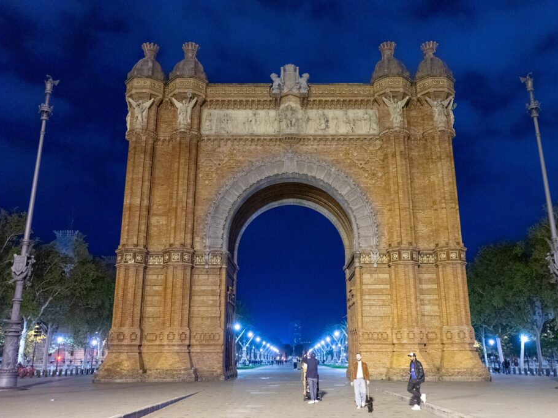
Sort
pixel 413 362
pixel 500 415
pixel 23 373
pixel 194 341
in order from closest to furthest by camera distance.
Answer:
pixel 500 415 < pixel 413 362 < pixel 194 341 < pixel 23 373

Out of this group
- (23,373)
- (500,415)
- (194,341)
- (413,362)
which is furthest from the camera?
(23,373)

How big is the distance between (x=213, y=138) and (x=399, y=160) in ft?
36.1

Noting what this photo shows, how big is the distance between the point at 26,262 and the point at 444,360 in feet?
66.6

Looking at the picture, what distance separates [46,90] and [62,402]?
1547cm

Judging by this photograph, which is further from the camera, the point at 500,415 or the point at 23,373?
the point at 23,373

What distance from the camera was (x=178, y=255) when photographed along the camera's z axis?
26905 millimetres

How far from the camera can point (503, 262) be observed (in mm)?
42961

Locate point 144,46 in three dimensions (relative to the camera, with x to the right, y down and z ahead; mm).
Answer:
(-8356, -10160, 31156)

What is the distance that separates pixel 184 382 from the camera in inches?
961

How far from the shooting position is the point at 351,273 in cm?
2968

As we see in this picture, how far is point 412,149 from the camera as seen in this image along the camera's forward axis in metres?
29.3

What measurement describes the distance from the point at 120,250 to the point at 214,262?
5057mm

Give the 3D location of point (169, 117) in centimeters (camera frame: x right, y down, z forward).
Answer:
(-661, -551, 3012)

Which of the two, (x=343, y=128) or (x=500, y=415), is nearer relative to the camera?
(x=500, y=415)

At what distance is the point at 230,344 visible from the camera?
29789 millimetres

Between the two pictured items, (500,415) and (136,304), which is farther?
(136,304)

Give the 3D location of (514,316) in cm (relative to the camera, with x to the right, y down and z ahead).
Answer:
(2028, 929, 4242)

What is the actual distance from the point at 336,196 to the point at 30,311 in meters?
21.9

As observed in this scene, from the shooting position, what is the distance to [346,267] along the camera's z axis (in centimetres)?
3201

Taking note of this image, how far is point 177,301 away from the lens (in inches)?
1039

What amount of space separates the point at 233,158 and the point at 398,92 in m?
10.5

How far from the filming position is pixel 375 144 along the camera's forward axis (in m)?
29.6
